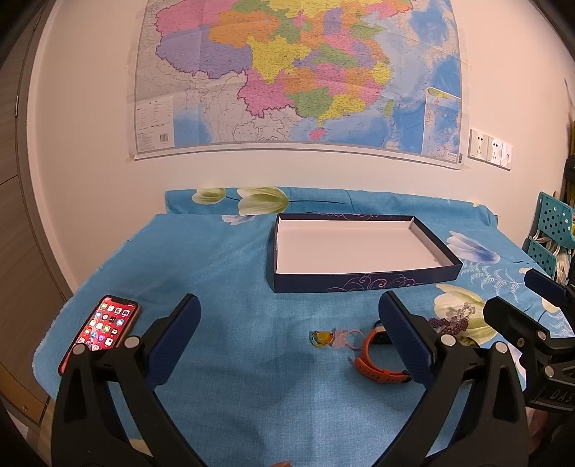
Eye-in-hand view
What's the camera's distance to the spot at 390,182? Somewhere near 51.0 centimetres.
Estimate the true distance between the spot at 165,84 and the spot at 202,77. It's about 10.6 centimetres.
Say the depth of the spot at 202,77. Estimated at 40.2 centimetres.
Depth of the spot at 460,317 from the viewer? The camera is 20.4 centimetres from the spot at 460,317.
